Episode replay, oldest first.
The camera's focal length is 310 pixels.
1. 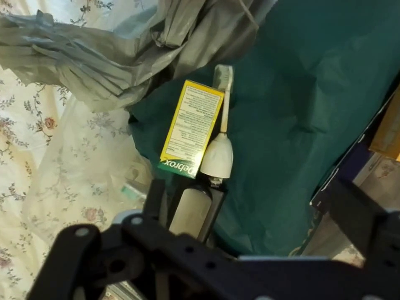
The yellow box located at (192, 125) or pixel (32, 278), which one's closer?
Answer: the yellow box located at (192, 125)
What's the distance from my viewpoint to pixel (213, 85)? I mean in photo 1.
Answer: approx. 332 mm
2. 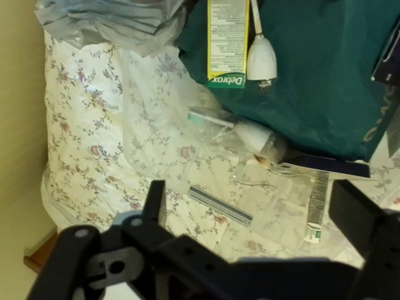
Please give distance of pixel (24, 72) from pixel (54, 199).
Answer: approx. 481 mm
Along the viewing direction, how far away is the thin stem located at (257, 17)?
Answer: approx. 335 mm
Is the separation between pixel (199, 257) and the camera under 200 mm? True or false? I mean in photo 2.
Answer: true
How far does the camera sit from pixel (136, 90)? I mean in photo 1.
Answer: approx. 346 mm
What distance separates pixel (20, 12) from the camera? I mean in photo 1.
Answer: approx. 569 mm
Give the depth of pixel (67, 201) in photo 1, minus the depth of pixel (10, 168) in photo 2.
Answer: -581 mm
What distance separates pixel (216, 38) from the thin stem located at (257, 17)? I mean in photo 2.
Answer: approx. 49 mm
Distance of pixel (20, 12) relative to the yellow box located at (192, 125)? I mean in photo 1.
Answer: approx. 467 mm
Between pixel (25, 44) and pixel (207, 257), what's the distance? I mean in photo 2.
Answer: approx. 1135 mm
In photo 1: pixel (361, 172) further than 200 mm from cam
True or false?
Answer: true
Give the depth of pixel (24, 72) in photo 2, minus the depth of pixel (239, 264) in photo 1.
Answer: 963 mm
